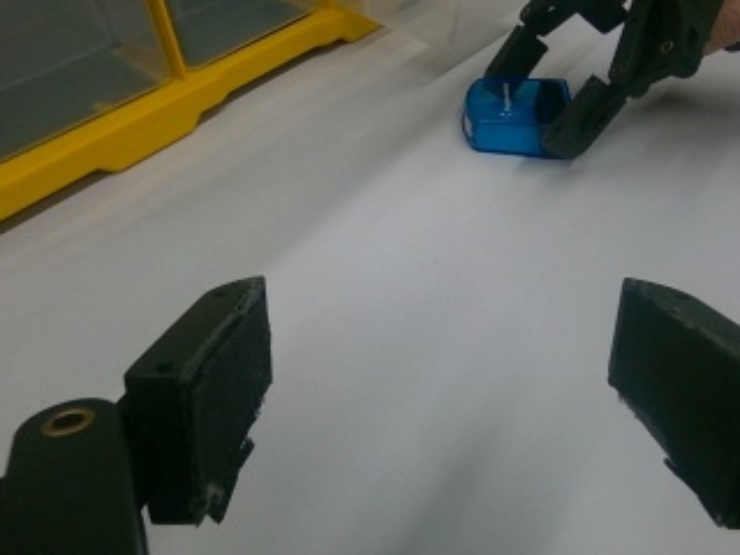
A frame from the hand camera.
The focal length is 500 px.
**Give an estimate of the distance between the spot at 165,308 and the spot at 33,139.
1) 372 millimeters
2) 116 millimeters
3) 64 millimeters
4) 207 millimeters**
2) 116 millimeters

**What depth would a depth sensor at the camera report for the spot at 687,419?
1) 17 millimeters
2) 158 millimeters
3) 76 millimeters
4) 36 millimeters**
3) 76 millimeters

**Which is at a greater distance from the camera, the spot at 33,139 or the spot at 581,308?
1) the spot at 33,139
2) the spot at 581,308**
1) the spot at 33,139

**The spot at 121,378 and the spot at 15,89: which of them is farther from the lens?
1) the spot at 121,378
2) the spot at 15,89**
2) the spot at 15,89

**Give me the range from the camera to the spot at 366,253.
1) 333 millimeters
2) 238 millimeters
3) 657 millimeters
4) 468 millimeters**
2) 238 millimeters

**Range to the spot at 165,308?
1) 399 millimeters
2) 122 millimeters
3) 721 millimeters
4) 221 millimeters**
4) 221 millimeters

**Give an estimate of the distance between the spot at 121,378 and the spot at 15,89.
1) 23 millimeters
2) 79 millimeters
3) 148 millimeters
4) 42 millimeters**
3) 148 millimeters

